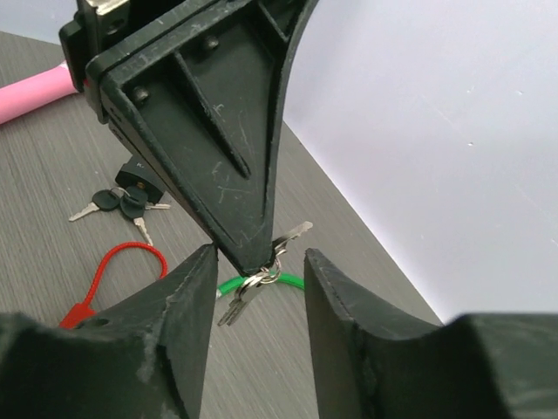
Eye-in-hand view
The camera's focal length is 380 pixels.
viewer distance to the spot at pixel column 98, row 77 (millimetres)	106
the spot at pixel column 192, row 204 range from camera (millimetres)	128
estimated 3D distance, the spot at pixel column 98, row 77 to the spot at pixel column 248, row 271 (millimetres)	81
larger camera distance the spot at pixel column 360, row 103 or the spot at pixel column 167, row 177	spot at pixel column 360, row 103
depth to the spot at pixel column 248, row 271 (millimetres)	140
